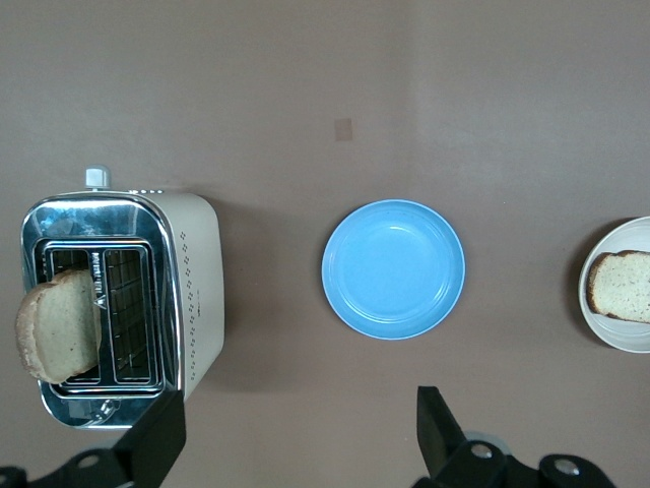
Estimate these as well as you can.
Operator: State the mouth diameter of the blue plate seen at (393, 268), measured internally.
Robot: 0.183 m
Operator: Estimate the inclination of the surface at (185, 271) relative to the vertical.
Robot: 2°
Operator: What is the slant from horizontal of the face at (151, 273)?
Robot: 5°
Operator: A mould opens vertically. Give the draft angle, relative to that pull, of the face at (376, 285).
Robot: 89°
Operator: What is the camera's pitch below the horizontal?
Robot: 82°
